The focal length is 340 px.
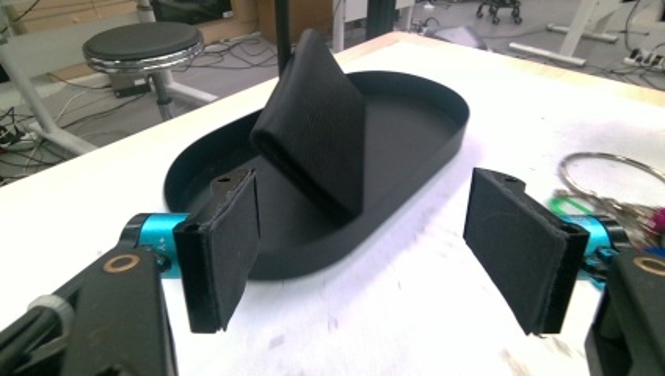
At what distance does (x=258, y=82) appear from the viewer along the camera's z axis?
6.231 ft

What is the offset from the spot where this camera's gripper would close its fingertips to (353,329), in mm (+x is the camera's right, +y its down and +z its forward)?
(2, 72, 72)

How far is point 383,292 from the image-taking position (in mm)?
202

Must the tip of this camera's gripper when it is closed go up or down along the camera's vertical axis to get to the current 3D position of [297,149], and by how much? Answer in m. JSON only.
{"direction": "up", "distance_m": 0.029}

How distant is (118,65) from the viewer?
2.829 feet

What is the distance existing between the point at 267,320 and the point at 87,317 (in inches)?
5.73

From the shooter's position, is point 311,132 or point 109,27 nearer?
point 311,132

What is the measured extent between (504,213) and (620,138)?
353mm

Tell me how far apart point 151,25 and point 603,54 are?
2.854 metres

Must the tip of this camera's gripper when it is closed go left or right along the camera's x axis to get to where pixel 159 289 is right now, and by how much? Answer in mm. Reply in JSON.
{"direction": "left", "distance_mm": 41}

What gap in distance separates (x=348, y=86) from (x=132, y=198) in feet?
0.711

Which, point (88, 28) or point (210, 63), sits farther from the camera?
point (210, 63)

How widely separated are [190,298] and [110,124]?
6.059ft

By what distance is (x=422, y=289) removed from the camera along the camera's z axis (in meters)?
0.204

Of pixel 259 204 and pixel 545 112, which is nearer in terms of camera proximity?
pixel 259 204

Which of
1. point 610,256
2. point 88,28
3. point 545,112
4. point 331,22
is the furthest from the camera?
point 331,22

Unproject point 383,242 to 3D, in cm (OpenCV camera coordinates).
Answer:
(3.6, 3.8, 23.2)

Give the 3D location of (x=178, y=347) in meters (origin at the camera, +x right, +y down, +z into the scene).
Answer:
(-0.080, 0.084, 0.176)

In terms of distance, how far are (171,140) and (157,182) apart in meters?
0.081

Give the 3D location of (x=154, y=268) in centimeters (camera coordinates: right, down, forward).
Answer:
(-3.4, 1.6, 6.5)

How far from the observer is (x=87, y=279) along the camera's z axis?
62 millimetres

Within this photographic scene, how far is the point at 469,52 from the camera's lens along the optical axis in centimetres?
54.0

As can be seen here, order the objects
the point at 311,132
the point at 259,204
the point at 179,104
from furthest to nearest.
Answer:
the point at 179,104
the point at 259,204
the point at 311,132

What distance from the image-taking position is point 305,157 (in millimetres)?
210

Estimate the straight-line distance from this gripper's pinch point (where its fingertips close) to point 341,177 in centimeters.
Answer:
12.8

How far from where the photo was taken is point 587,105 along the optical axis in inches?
15.44

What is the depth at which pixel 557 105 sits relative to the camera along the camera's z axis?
0.392 metres
